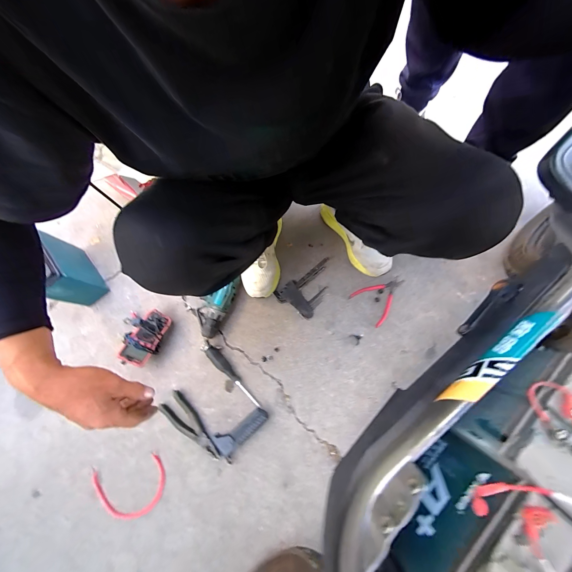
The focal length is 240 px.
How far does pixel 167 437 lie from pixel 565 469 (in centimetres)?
71.1

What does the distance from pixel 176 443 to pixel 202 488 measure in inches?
4.69

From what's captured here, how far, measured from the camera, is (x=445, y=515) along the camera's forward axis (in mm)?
313

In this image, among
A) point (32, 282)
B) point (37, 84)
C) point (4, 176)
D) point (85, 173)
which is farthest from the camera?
point (32, 282)

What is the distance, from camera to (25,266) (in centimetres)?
31.6

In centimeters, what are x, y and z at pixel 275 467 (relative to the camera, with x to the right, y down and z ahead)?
(-2.5, 42.4, 56.7)

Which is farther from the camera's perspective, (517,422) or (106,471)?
(106,471)

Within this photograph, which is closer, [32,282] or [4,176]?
[4,176]

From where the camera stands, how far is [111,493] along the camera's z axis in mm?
559

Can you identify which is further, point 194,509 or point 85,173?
point 194,509

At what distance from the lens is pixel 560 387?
28.0cm

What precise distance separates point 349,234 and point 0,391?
1036mm

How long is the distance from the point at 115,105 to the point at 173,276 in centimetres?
17.4

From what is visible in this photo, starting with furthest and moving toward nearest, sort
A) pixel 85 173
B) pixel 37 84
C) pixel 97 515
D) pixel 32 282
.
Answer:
pixel 97 515 → pixel 32 282 → pixel 85 173 → pixel 37 84

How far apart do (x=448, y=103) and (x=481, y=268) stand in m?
0.527

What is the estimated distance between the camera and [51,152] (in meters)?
0.224

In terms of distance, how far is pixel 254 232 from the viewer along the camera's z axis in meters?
0.372

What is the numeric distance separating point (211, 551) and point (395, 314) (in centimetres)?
68.8

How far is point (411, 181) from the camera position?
31.5 cm

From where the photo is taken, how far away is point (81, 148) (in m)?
0.238

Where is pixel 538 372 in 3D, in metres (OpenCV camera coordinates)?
(0.326, 0.112, 0.314)

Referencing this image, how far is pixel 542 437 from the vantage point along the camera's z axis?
0.897 ft

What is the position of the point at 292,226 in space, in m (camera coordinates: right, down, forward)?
(0.019, -0.178, 0.721)
